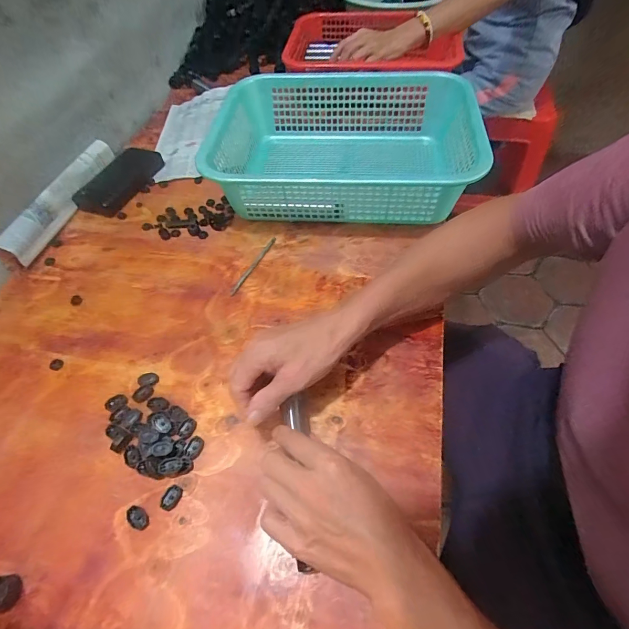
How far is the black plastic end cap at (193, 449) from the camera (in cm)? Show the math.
Endpoints: (200, 437), (189, 457)
Real size ≈ 2.4 cm
Size in the image = √((200 - 189)² + (457 - 437)²) = 23 px
Focal length ≈ 360 px
Depth = focal length · real size / size in the image = 360 · 2.4 / 23 = 37.6 cm
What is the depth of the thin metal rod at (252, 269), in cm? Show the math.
Endpoints: (275, 238), (230, 295)
Real size ≈ 10.3 cm
Size in the image = √((275 - 230)² + (295 - 238)²) = 73 px
Depth = focal length · real size / size in the image = 360 · 10.3 / 73 = 50.8 cm
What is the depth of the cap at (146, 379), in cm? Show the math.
Endpoints: (137, 380), (159, 378)
Real size ≈ 2.6 cm
Size in the image = √((159 - 137)² + (380 - 378)²) = 22 px
Depth = focal length · real size / size in the image = 360 · 2.6 / 22 = 42.5 cm
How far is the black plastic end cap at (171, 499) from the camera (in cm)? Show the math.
Endpoints: (179, 486), (163, 510)
Real size ≈ 2.7 cm
Size in the image = √((179 - 163)² + (510 - 486)²) = 29 px
Depth = focal length · real size / size in the image = 360 · 2.7 / 29 = 33.5 cm
